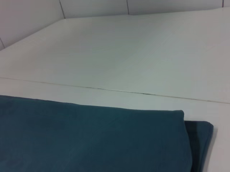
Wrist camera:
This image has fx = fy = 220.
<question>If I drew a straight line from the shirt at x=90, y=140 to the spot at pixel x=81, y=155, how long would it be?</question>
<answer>3.1 centimetres</answer>
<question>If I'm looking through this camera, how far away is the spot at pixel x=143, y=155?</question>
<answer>31.0 centimetres</answer>
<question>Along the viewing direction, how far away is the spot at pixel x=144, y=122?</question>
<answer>36.3 centimetres</answer>
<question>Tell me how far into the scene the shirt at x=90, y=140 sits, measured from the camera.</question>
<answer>35.6 centimetres</answer>
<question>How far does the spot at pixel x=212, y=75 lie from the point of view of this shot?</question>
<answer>46.1 centimetres</answer>
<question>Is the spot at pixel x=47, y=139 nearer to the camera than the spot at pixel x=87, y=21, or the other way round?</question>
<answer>the spot at pixel x=47, y=139</answer>
